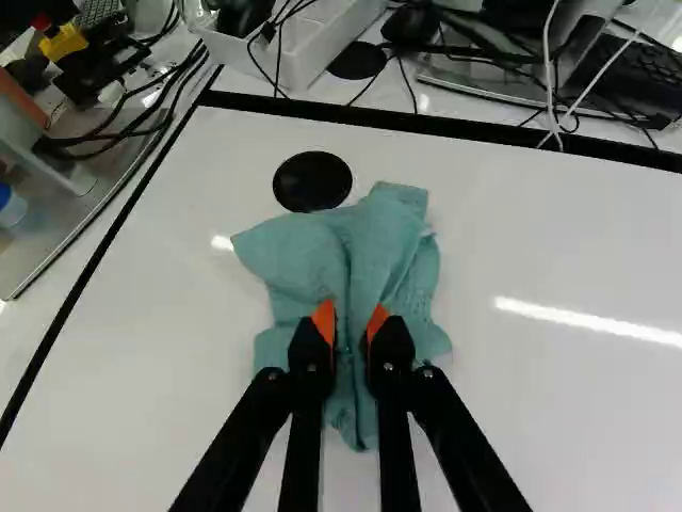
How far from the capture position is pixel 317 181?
281 mm

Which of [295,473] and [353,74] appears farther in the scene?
[353,74]

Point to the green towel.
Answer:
[388, 240]

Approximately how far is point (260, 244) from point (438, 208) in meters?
0.181

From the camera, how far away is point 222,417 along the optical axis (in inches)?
7.51

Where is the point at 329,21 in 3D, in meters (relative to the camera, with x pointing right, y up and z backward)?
(-0.026, 0.308, -0.317)

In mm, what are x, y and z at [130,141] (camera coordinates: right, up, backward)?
(-323, 182, -367)

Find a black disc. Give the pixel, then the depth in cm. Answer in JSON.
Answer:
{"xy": [312, 181], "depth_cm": 28.1}

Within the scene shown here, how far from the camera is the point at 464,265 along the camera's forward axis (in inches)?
9.46

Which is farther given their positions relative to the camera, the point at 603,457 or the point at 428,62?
the point at 428,62

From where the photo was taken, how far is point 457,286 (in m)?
0.232

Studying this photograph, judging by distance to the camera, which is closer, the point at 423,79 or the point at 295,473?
the point at 295,473

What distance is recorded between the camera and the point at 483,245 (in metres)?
0.248

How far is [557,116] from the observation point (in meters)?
0.305

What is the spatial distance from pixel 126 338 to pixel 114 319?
24mm

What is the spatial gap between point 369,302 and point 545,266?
186mm

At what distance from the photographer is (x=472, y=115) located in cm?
31.3

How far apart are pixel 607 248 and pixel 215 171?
421 millimetres

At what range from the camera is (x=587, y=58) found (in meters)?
0.302
